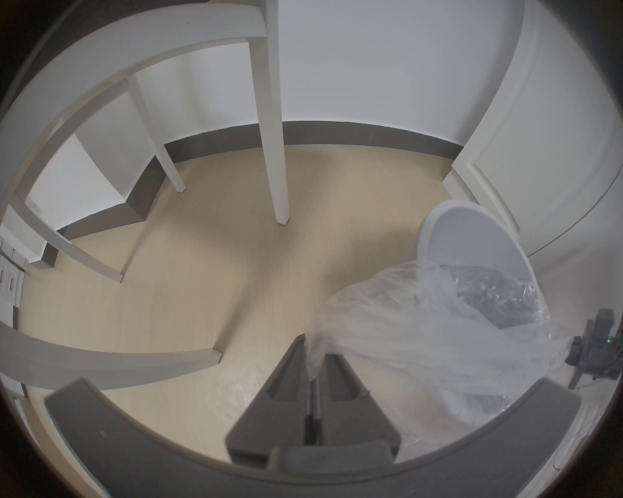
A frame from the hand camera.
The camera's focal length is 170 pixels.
What's the camera's distance to the point at (x=241, y=231) (mm)? Answer in JSON.
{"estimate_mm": 390}

I want to know how far the point at (x=158, y=246) is from the camera. Give it in mm. Answer in JSON.
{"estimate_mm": 355}

What is the distance between the camera and the point at (x=255, y=206) (mm)? Answer in JSON.
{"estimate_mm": 426}

depth of the point at (x=409, y=183)
Give it in mm. Answer in JSON.
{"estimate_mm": 513}

I want to know how far the point at (x=412, y=116) is from the camera. Give it in mm. Answer in JSON.
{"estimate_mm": 473}

From this vantage point, how far off is the point at (x=238, y=192) (mm)? Answer in JSON.
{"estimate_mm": 448}

